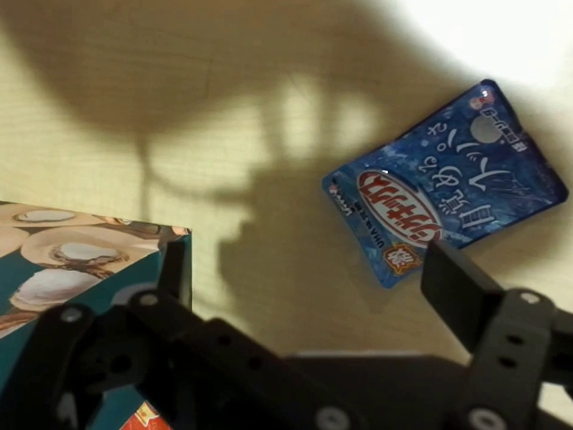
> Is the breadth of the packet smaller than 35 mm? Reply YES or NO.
NO
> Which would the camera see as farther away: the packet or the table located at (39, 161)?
the table
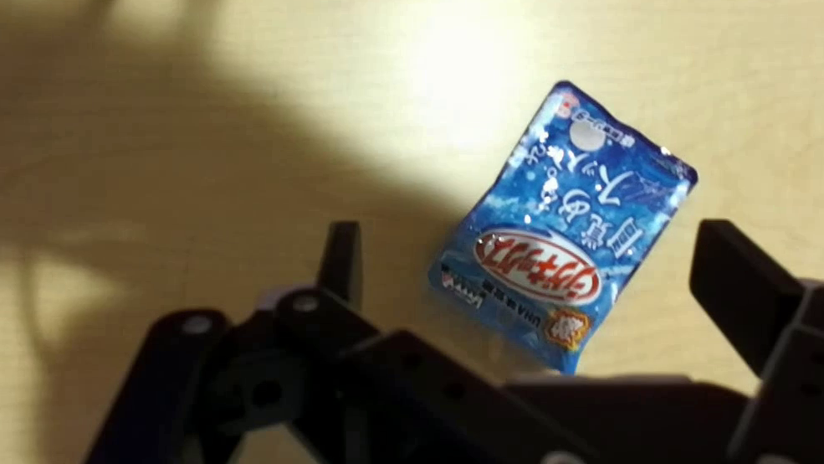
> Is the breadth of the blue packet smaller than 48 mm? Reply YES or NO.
NO
